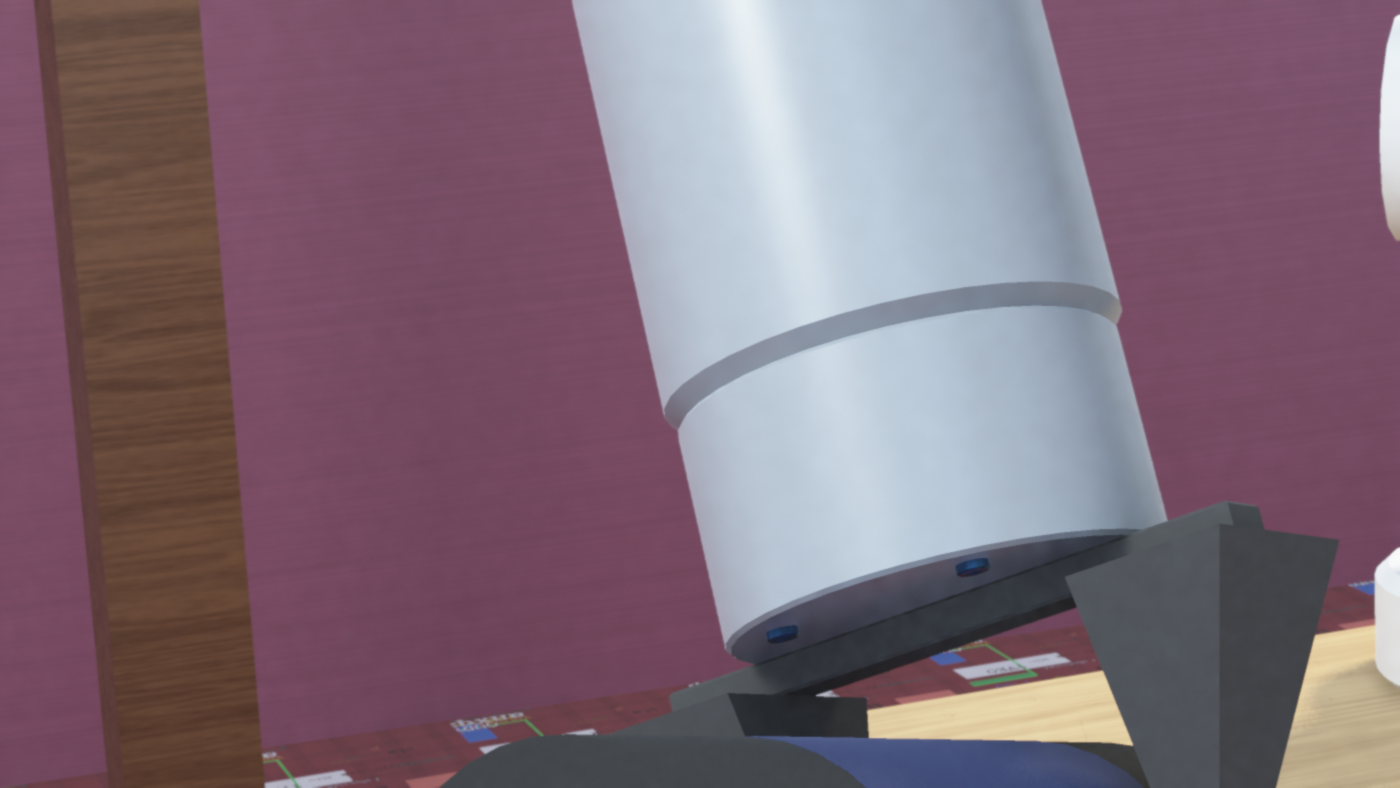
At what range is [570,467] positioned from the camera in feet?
11.510

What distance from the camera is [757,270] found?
1.623ft

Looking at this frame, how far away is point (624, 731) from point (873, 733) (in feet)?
1.537

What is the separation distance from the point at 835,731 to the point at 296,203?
2872mm

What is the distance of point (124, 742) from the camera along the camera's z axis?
2.498 metres

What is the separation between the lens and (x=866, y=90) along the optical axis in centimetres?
49.6

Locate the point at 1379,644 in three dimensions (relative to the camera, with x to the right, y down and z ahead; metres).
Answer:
(0.201, 0.074, 1.001)

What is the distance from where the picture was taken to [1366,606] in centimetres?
374.5

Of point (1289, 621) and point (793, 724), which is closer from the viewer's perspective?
point (1289, 621)

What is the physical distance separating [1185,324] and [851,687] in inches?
21.85

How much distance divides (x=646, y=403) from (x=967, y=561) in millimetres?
3039

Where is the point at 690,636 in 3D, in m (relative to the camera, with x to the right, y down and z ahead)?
(-0.010, 0.257, 3.588)

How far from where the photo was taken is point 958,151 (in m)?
0.496

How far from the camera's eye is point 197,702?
251.2 cm

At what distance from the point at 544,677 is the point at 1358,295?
100.8 centimetres

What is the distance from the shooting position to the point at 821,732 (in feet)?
1.734

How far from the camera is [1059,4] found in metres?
3.582

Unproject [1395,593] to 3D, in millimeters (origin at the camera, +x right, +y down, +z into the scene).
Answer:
(203, 58, 985)
